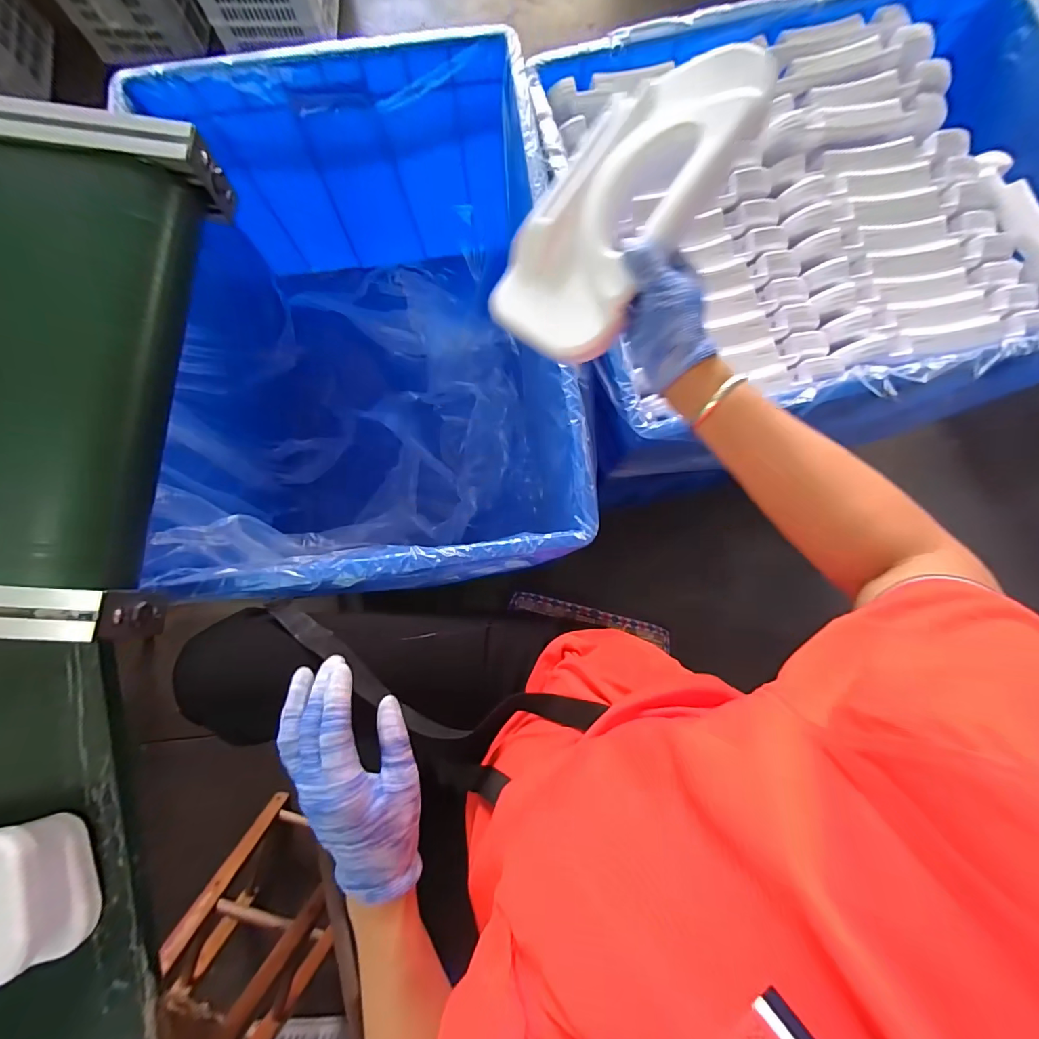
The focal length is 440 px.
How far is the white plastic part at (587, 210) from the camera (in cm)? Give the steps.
Edges: (752, 44), (536, 351)
Physical size ≈ 31.3 cm
Apparent size = sqrt((752 - 536)^2 + (351 - 44)^2) = 375 px
Distance = focal length * physical size / apparent size = 440 * 31.3 / 375 = 36.7 cm
